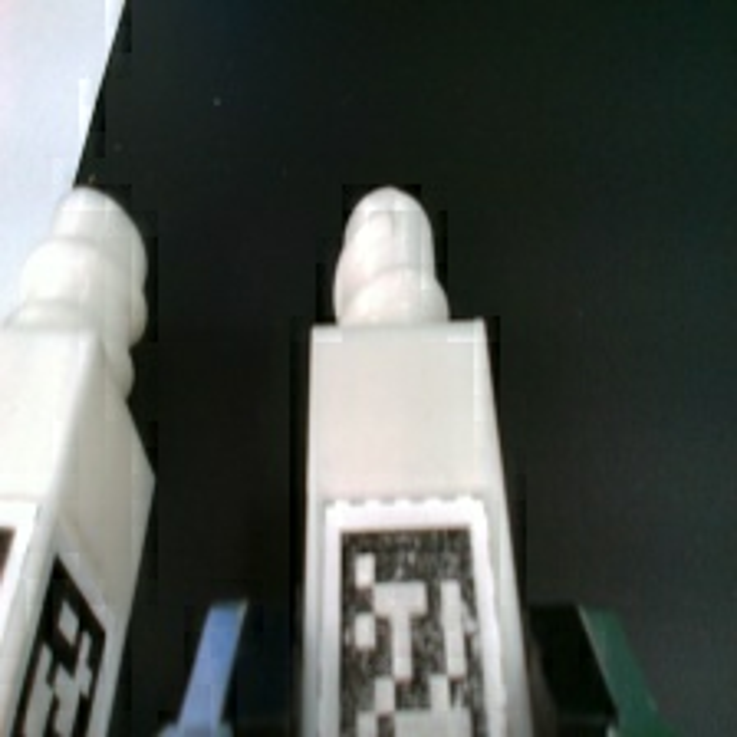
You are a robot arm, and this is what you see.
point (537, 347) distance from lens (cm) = 12
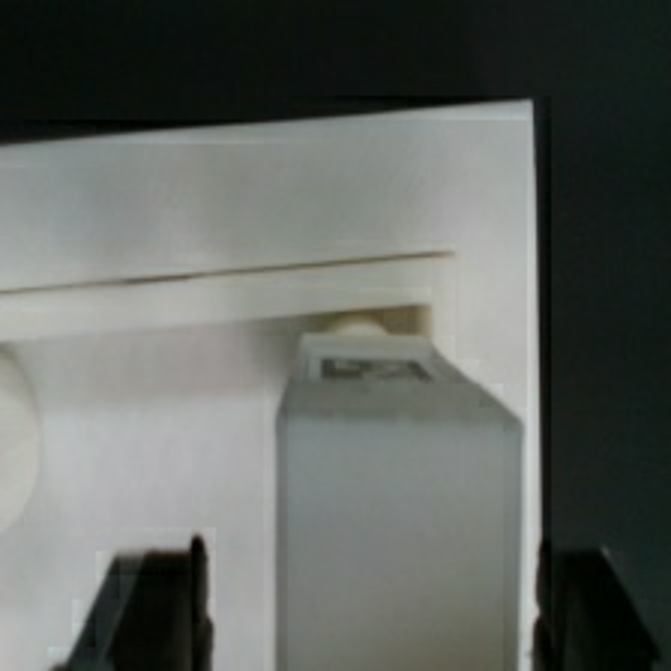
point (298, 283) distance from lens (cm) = 12
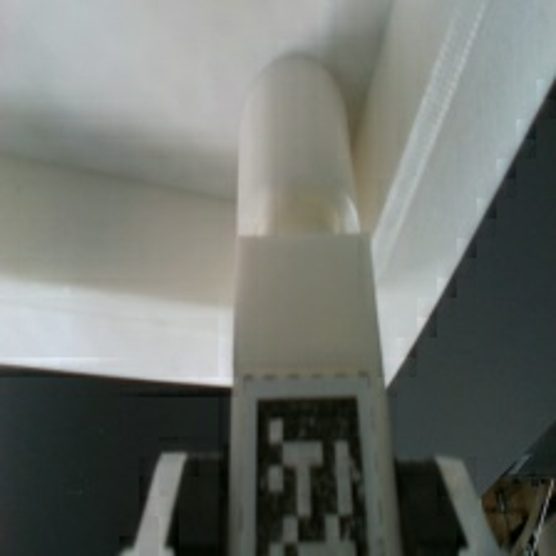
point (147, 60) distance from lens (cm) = 10
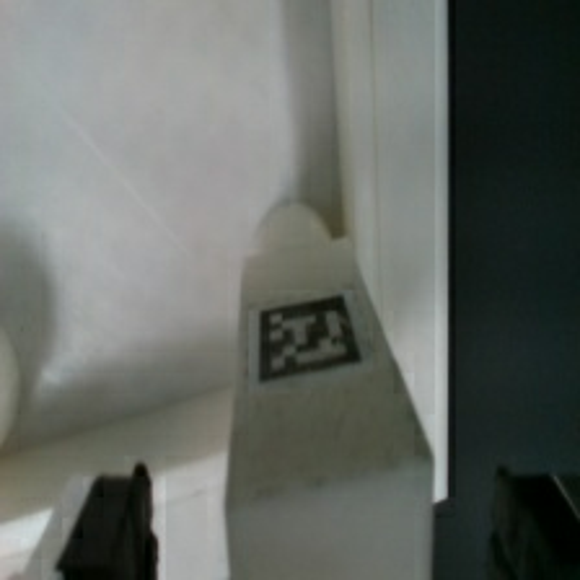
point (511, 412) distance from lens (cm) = 17
